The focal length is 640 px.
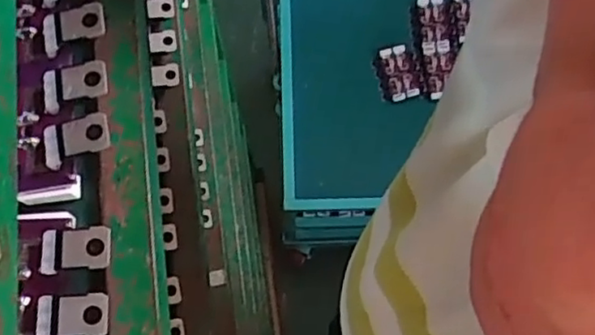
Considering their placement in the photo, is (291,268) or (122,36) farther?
(291,268)

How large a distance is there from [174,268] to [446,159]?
18.0 cm

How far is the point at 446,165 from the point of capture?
283 millimetres

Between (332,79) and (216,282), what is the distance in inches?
30.97

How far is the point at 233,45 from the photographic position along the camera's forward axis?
170.3cm

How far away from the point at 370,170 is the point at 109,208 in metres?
0.939

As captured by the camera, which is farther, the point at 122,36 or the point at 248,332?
the point at 248,332

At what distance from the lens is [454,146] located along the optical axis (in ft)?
0.909

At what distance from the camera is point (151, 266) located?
0.245 metres

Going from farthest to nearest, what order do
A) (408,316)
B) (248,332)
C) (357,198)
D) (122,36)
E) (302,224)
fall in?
(302,224) > (357,198) > (248,332) > (408,316) > (122,36)

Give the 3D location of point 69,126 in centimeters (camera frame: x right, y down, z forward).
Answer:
(-8.8, -1.6, 24.8)

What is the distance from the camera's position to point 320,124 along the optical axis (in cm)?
120.5

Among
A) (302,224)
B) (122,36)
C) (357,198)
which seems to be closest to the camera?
(122,36)

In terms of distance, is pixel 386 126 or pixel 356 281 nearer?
pixel 356 281

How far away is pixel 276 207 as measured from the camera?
1380 millimetres

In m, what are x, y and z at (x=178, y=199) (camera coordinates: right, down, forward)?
(-0.073, 0.020, 0.395)

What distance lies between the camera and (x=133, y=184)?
255 mm

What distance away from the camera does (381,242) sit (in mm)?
327

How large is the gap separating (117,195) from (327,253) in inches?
45.04

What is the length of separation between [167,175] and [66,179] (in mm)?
146

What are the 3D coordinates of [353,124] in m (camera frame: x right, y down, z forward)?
(0.106, -0.080, 1.208)

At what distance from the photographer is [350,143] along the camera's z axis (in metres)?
1.191

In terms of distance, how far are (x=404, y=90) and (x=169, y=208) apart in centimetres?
89.3
